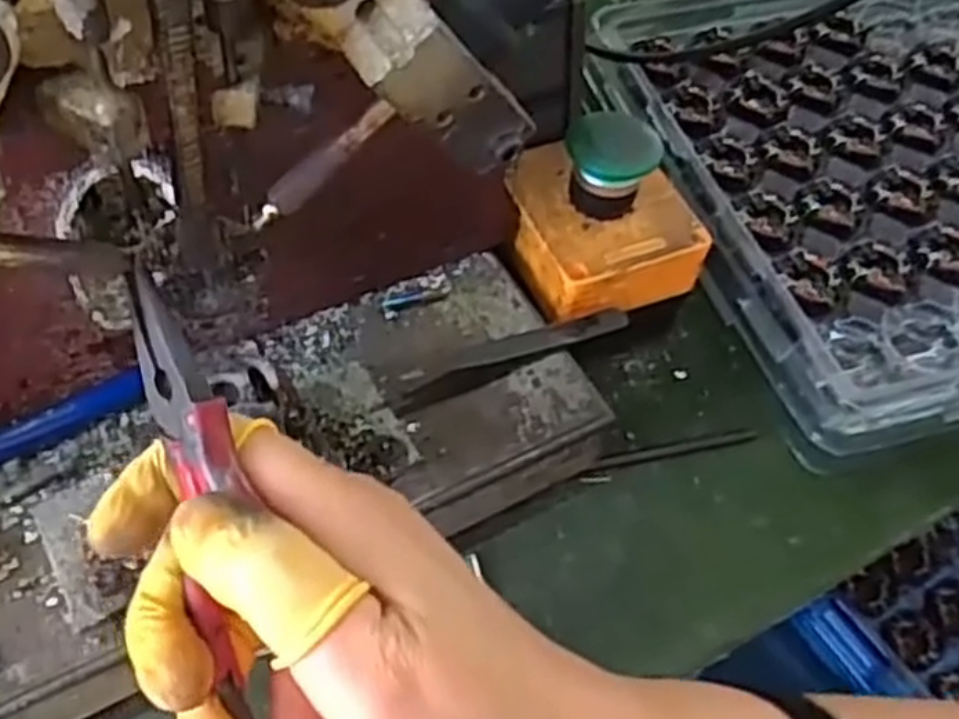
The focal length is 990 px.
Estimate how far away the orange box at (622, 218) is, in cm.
42.7
